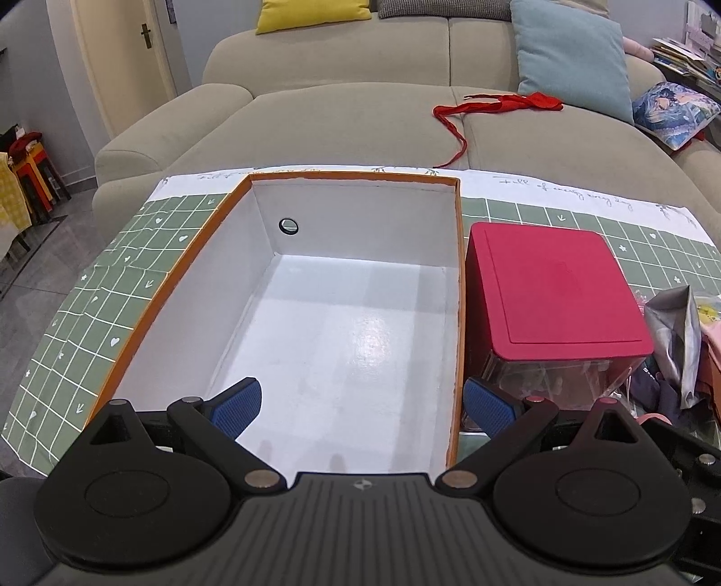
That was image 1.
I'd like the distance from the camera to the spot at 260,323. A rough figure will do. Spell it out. Three hundred twenty-seven millimetres
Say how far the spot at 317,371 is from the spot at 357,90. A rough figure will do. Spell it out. Eight hundred seventy-three millimetres
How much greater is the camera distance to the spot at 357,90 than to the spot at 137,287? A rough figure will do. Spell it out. Four hundred sixty-four millimetres
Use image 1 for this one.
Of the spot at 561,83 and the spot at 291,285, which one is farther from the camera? The spot at 561,83
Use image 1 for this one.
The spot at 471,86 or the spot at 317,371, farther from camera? The spot at 471,86
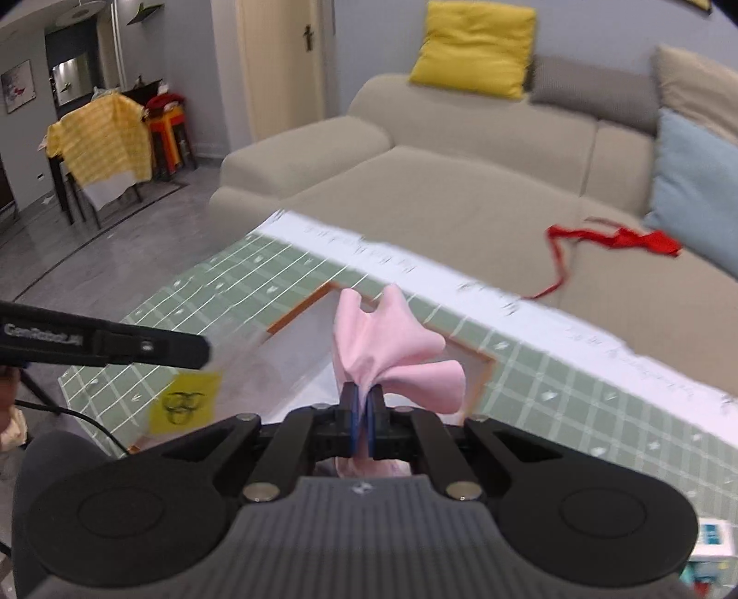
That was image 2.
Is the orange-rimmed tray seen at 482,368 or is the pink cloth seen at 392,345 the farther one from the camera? The orange-rimmed tray
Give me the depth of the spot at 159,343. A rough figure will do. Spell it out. One hundred fifty-three millimetres
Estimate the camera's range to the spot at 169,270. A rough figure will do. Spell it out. One thousand three hundred eighty-six millimetres
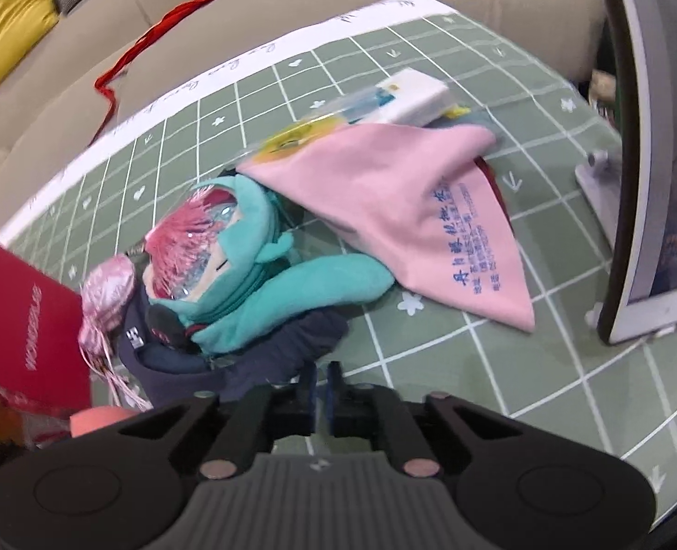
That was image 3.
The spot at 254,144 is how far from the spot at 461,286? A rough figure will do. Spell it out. One hundred ninety-eight millimetres
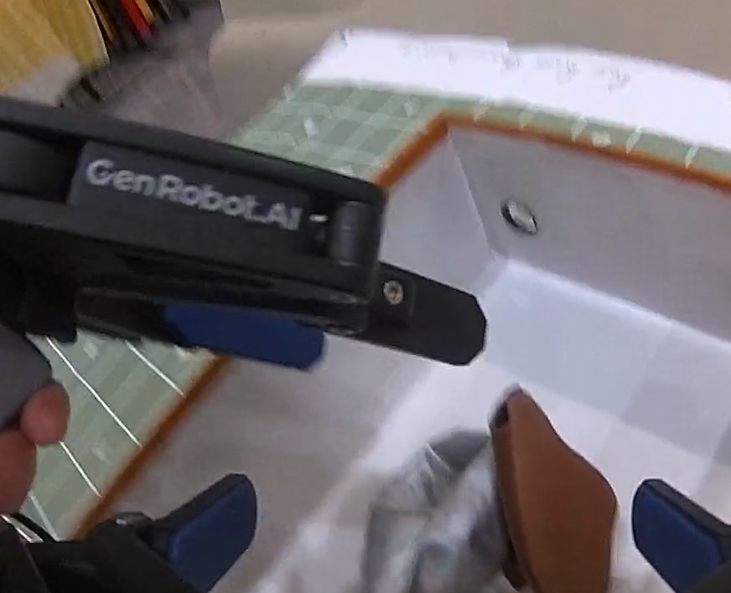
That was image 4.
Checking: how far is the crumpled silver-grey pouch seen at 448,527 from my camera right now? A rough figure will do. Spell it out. Two hundred forty-seven millimetres
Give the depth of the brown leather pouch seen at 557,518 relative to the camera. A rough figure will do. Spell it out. Two hundred one millimetres
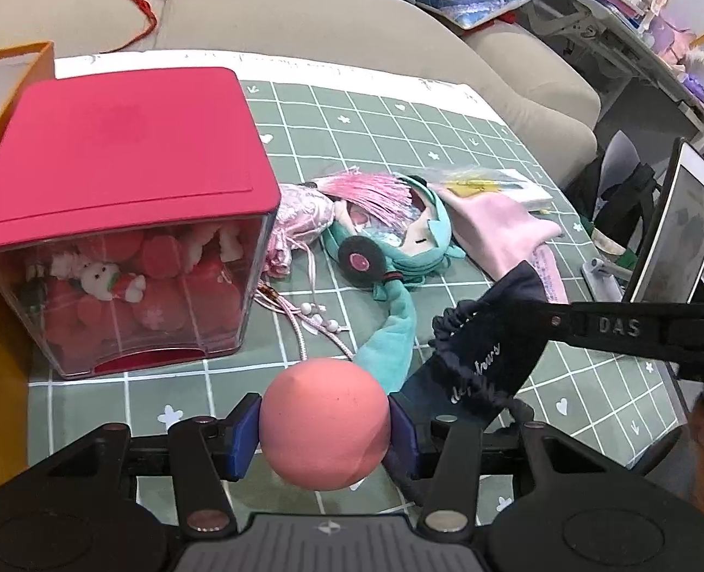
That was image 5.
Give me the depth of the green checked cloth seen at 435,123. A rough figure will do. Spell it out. Four hundred seventy-eight millimetres
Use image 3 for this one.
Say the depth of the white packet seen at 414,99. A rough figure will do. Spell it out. One hundred seventy-one millimetres
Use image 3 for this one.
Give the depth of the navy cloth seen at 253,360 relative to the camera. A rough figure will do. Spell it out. One hundred sixty-five millimetres
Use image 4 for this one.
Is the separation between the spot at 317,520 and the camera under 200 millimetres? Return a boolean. False
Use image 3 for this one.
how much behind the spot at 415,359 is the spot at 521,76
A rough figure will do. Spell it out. Seventy millimetres
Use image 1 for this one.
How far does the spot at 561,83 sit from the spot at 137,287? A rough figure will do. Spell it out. One thousand one hundred forty-six millimetres
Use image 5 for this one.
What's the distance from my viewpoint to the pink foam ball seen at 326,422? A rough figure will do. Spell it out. One hundred twelve millimetres
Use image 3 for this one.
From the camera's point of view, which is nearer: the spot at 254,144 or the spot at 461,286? The spot at 461,286
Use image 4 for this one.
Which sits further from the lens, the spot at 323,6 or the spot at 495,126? The spot at 323,6
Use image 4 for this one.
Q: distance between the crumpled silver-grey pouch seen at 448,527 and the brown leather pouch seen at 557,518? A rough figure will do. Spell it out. Fifty-nine millimetres
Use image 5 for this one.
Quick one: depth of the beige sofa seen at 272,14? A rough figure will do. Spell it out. Five hundred forty-eight millimetres
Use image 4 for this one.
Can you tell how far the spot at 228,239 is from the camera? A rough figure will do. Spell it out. Ninety-three millimetres
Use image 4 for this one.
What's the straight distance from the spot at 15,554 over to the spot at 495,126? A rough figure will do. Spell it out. Two hundred sixty-nine millimetres
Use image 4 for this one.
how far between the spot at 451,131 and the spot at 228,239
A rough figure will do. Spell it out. Two hundred forty millimetres
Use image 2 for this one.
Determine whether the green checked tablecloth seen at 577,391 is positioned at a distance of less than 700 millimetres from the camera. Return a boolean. True
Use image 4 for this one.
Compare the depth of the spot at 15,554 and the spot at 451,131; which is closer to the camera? The spot at 15,554
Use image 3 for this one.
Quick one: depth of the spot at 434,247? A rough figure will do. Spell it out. One hundred seventy millimetres
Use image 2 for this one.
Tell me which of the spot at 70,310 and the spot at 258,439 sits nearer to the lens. The spot at 258,439
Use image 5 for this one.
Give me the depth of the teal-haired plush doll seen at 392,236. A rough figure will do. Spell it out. Two hundred eighty-three millimetres
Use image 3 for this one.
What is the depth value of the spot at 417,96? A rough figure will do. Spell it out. One hundred seventy-one millimetres
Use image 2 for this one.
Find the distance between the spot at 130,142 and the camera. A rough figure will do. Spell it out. One thousand six hundred fifty-nine millimetres
